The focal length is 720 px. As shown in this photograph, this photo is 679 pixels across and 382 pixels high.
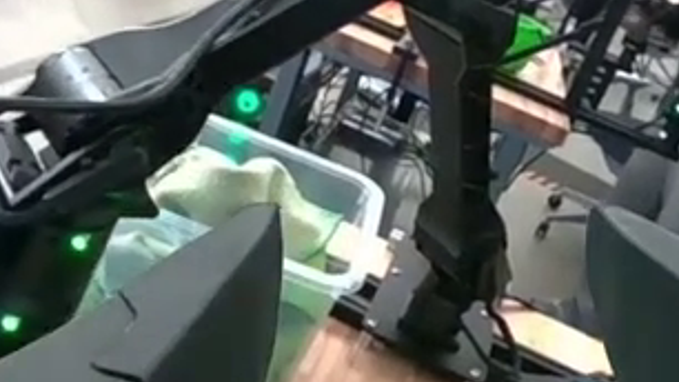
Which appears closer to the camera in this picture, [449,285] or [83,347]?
[83,347]

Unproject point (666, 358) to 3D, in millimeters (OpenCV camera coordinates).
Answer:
(39, 20, 84)

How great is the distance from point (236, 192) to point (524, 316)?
0.41 m

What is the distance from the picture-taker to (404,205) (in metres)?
2.71

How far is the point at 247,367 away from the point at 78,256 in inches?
12.54

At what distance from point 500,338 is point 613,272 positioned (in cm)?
67.0

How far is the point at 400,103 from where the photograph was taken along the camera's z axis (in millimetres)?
2723

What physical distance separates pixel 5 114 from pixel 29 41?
10.207ft

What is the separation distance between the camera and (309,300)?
0.54 meters

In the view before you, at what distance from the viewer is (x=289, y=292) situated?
52.9 cm

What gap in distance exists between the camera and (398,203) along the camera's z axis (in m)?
2.72

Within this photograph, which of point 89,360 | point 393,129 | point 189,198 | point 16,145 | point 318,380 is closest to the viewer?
point 89,360

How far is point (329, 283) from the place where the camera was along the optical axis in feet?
1.70

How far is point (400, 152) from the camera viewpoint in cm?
279.4

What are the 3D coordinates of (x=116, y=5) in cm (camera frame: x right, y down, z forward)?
(-121.6, -101.7, 390.8)

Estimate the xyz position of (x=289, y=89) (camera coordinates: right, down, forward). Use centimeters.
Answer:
(-13.7, -28.5, 200.6)

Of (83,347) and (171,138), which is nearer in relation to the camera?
(83,347)

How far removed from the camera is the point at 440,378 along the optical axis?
70.6 cm

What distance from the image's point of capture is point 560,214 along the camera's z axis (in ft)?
11.27

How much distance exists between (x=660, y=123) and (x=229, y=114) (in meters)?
1.28

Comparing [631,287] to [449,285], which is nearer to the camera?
[631,287]

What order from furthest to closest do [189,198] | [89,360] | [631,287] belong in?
[189,198], [631,287], [89,360]
